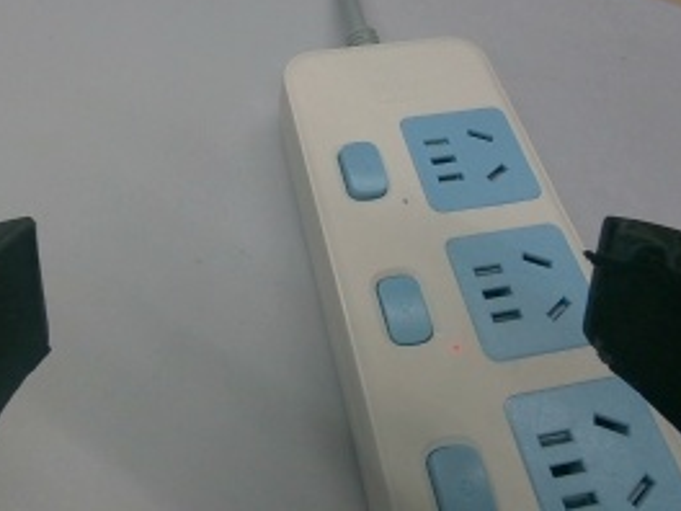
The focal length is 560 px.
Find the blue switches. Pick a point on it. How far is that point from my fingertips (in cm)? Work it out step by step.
Where the fingertips would meet: at (309, 233), depth ≈ 11.2 cm
Blue switches: at (403, 308), depth ≈ 14.2 cm
Ahead = object depth - fingertip depth = 14.2 - 11.2 = 3.0 cm
Right of the fingertips ≈ 2.6 cm
Down from the fingertips ≈ 2.1 cm
Straight-line distance = √(ahead² + right² + down²) = √(3.0² + 2.6² + 2.1²) = 4.5 cm
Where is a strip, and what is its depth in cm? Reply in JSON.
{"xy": [442, 267], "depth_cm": 14.9}
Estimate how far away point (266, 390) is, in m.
0.159
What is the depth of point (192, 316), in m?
0.170
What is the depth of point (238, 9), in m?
0.243
